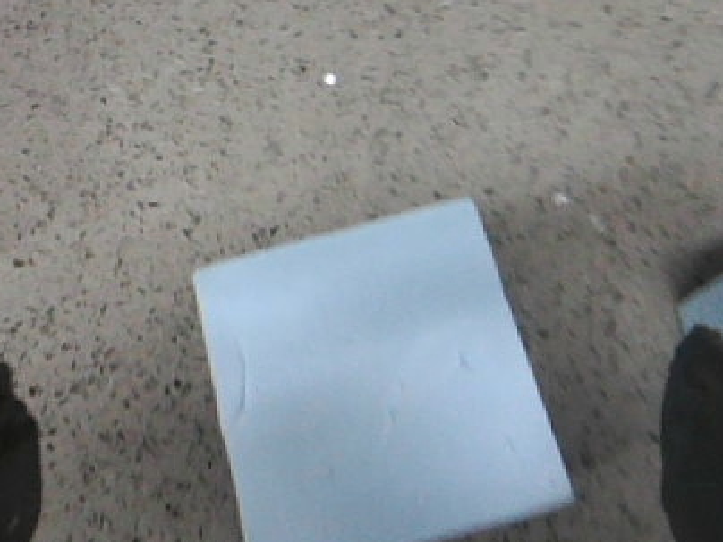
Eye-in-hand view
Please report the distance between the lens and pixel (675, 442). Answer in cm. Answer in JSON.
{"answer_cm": 9.7}
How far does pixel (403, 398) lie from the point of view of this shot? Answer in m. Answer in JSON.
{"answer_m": 0.163}
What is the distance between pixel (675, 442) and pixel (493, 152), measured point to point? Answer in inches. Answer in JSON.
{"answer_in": 5.9}
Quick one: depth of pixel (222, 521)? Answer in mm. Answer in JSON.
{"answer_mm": 215}
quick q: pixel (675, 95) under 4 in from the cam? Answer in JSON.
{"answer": false}
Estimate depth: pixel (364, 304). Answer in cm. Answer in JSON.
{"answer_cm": 16.8}
